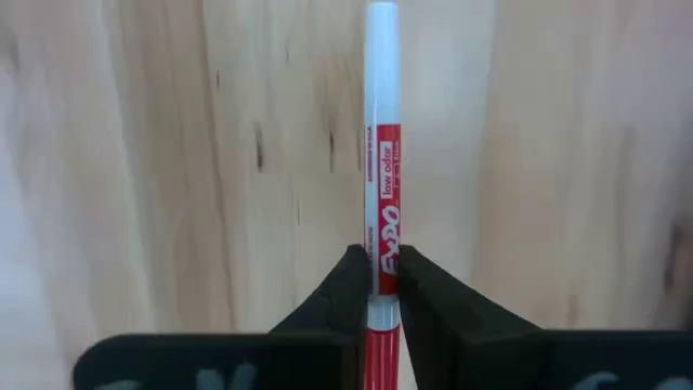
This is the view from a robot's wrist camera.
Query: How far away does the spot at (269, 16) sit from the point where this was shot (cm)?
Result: Close to 11.6 cm.
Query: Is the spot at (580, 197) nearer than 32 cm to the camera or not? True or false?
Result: true
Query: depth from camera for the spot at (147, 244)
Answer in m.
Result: Close to 0.137 m.
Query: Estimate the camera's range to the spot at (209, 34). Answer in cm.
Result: Close to 11.8 cm.
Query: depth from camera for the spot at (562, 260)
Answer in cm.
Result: About 13.8 cm from the camera.
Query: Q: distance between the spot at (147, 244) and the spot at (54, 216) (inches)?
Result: Best guess: 1.4 in.
